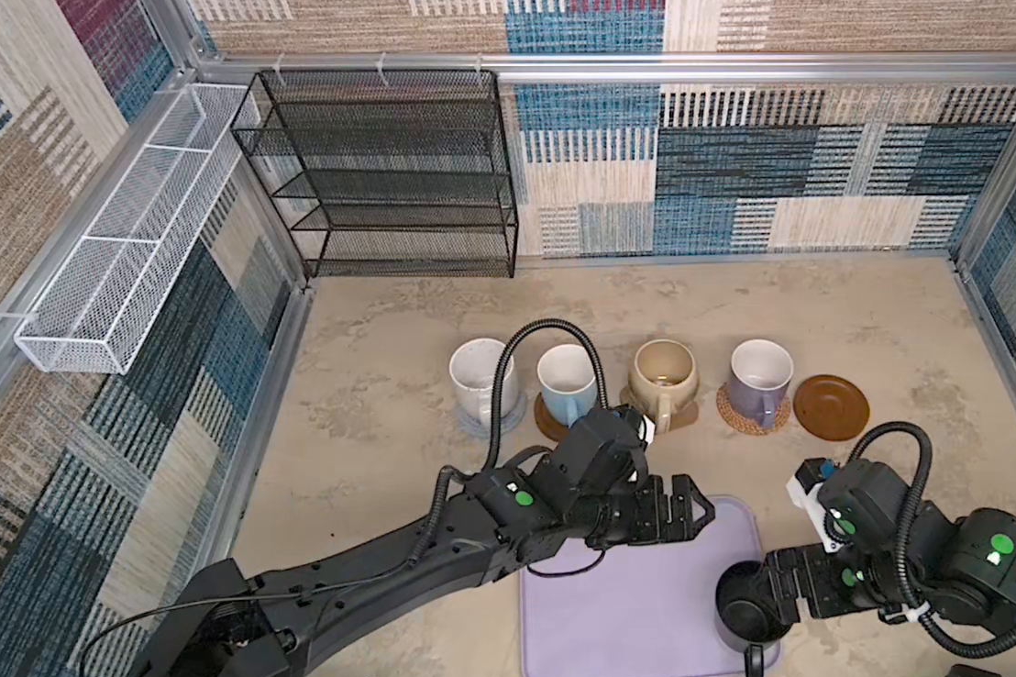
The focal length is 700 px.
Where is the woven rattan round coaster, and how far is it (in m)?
(743, 423), 1.012 m
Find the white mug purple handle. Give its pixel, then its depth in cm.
(760, 370), 101.5 cm
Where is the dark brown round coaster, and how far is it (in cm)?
(834, 409), 102.9 cm
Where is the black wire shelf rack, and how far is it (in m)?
(368, 172), 1.115 m
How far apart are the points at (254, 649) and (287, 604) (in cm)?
3.4
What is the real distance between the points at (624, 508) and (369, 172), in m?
0.72
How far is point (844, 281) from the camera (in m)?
1.20
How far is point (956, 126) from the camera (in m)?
1.07
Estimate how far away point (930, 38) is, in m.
0.96
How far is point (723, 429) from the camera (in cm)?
101.2
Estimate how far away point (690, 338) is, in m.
1.13
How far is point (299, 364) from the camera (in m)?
1.10
